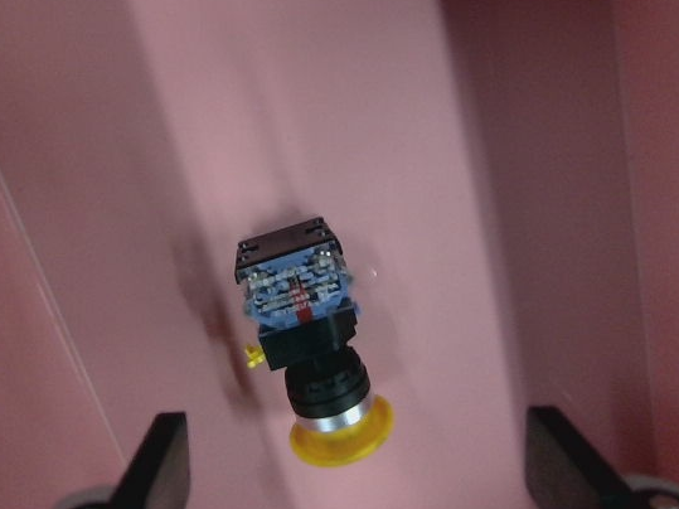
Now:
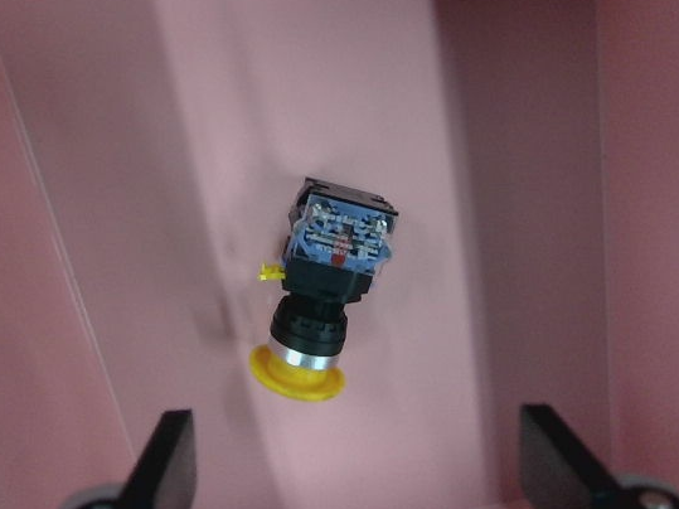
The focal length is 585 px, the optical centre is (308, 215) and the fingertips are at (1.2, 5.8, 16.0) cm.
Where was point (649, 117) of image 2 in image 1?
[676, 112]
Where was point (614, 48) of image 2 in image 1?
[632, 39]
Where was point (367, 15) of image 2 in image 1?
[372, 24]
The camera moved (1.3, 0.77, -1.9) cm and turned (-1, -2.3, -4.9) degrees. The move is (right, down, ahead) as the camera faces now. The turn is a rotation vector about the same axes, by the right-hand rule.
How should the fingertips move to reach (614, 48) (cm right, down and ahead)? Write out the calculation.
Match in image 1: (632, 39)
Lens distortion: small
Corrected for the turn = (632, 39) rotated by (1, 2.3, 4.9) degrees = (680, 54)
Disparity in x = 680 - 614 = 66 px
Pixels from centre = 680 - 308 = 372 px
Depth = (focal length · move right - pixels from centre · move ahead) / disparity = (585 · 1.3 - 372 · (-1.9)) / 66 = (760.5 - (-706.8)) / 66 = 1467.3 / 66 = 22.2 cm
Right of the camera = (x - centre x) · depth / focal length = (614 - 308) · 22.2 / 585 = 11.6 cm
Down from the camera = (y - centre y) · depth / focal length = (48 - 215) · 22.2 / 585 = -6.3 cm
Offset = (right, down, depth) - fingertips = (11.6, -6.3, 22.2) - (1.2, 5.8, 16.0) = (10.4, -12.1, 6.2) cm
Is that point where the fingertips would close? no
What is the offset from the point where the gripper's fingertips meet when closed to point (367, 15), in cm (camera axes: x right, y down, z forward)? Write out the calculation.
Match in image 1: (372, 24)
Lens distortion: small
Corrected for the turn = (372, 24) rotated by (1, 2.3, 4.9) degrees = (413, 19)
Disparity in x = 413 - 367 = 46 px
Pixels from centre = 413 - 308 = 105 px
Depth = (focal length · move right - pixels from centre · move ahead) / disparity = (585 · 1.3 - 105 · (-1.9)) / 46 = (760.5 - (-199.5)) / 46 = 960 / 46 = 20.9 cm
Right of the camera = (x - centre x) · depth / focal length = (367 - 308) · 20.9 / 585 = 2.1 cm
Down from the camera = (y - centre y) · depth / focal length = (15 - 215) · 20.9 / 585 = -7.1 cm
Offset = (right, down, depth) - fingertips = (2.1, -7.1, 20.9) - (1.2, 5.8, 16.0) = (0.9, -12.9, 4.9) cm
Is that point where the fingertips would close? no
